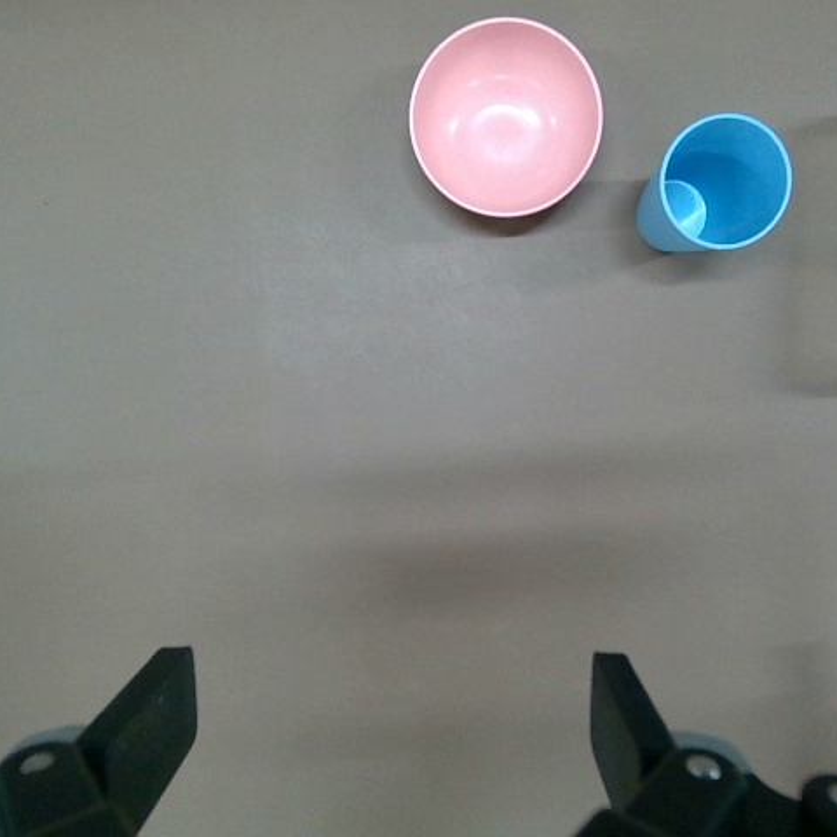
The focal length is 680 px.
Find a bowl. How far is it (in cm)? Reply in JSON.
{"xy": [506, 100], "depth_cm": 50.4}
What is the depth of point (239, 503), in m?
0.552
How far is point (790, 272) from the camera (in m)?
0.531
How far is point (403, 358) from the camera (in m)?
0.539
